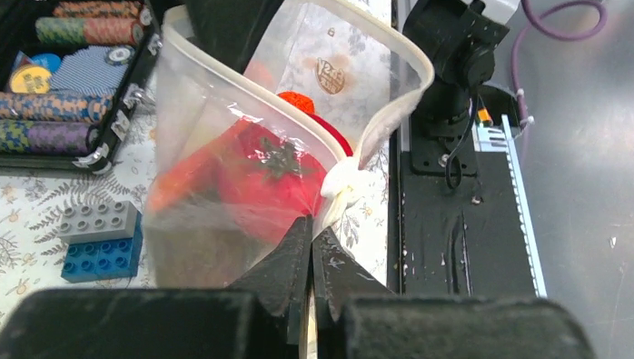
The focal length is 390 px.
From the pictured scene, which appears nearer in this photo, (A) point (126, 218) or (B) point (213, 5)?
(B) point (213, 5)

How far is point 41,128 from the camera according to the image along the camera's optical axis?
0.42 meters

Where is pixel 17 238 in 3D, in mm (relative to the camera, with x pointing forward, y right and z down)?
(401, -311, 61)

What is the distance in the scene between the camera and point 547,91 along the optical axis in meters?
0.49

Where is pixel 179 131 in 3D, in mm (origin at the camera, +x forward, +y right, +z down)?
(150, -53, -19)

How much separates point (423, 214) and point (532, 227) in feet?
0.35

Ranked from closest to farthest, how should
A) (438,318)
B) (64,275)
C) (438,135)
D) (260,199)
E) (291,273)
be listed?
(438,318), (291,273), (260,199), (64,275), (438,135)

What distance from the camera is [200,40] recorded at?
0.439 feet

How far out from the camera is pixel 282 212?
151 mm

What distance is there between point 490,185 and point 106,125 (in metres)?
0.42

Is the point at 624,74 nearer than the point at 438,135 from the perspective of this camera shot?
No

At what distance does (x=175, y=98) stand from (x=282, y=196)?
55 millimetres

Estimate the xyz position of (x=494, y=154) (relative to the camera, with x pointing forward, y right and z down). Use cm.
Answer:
(43.6, 19.9, -2.7)

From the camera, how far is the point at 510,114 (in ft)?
1.54

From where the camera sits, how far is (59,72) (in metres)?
0.50

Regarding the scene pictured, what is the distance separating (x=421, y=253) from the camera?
14.89 inches

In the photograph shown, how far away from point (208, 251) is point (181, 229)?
0.60 inches

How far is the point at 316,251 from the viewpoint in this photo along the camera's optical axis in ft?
0.35

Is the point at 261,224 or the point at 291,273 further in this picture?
the point at 261,224

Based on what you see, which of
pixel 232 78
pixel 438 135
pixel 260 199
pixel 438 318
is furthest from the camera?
pixel 438 135

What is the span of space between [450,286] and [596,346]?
0.410 ft

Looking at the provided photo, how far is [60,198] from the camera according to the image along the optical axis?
42.7 cm

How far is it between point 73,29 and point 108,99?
16.4 cm
